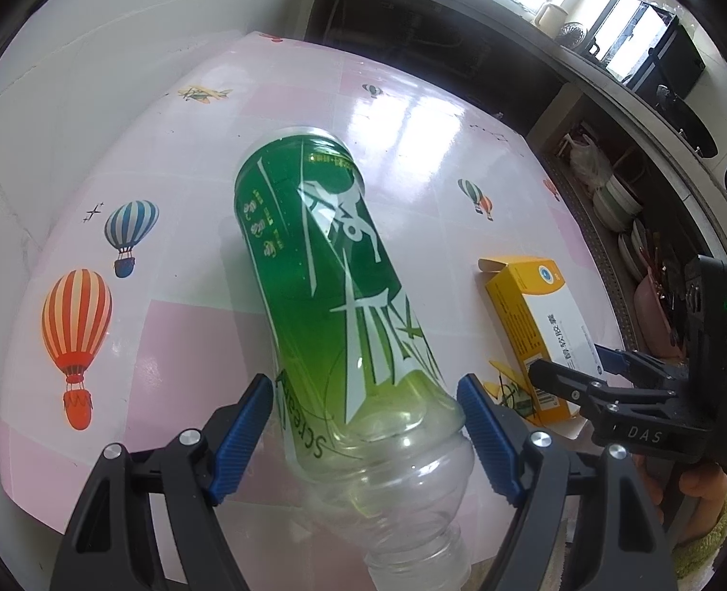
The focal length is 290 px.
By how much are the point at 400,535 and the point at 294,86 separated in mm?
404

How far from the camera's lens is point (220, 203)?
0.568 ft

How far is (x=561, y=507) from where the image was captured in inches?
1.69

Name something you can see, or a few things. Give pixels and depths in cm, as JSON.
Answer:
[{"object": "green bottle", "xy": [333, 290], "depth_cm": 10.6}, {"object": "glossy pink tablecloth", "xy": [180, 347], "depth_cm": 12.6}]

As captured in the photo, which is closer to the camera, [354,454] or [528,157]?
[354,454]

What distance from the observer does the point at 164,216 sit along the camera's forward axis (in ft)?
0.512

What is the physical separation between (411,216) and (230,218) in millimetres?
132

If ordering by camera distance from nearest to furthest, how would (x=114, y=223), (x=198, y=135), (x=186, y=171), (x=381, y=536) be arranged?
1. (x=381, y=536)
2. (x=114, y=223)
3. (x=186, y=171)
4. (x=198, y=135)

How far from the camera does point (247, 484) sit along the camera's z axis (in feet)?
0.347

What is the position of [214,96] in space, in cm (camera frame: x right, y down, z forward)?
(-16.1, -21.8, 23.5)

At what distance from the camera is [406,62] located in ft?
3.462

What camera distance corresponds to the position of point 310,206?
0.381 feet

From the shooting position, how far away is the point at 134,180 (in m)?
0.160

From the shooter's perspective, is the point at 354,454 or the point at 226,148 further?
the point at 226,148

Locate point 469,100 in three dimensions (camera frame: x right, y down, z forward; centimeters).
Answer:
(49.3, -91.0, 108.0)

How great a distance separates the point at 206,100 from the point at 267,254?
0.830 ft

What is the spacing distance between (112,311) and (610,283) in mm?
922

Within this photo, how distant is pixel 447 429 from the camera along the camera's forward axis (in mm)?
91
